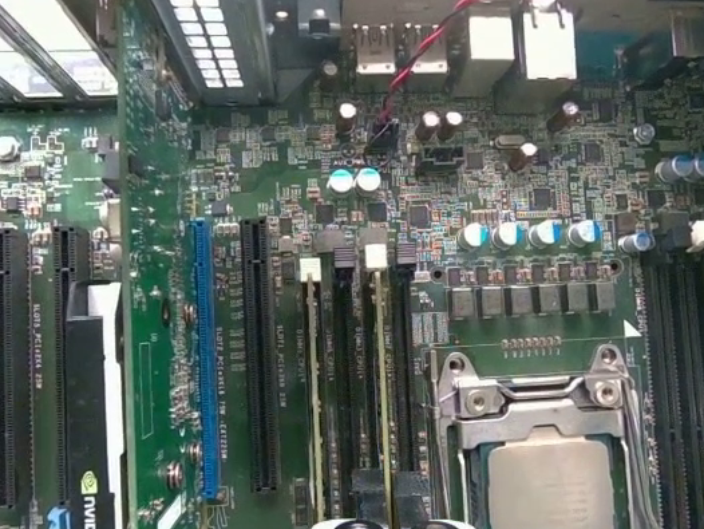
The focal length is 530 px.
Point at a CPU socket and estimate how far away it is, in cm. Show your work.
Location: (550, 477)
Edge pixels: (442, 468), (643, 458)
Size in the image = sqrt((643 - 442)**2 + (468 - 458)**2) = 201 px
Real size ~ 7.3 cm
Distance from the camera = focal length * real size / size in the image = 530 * 7.3 / 201 = 19.2 cm
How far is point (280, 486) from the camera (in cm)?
17.9
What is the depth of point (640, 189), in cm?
19.6
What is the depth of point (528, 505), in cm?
17.9
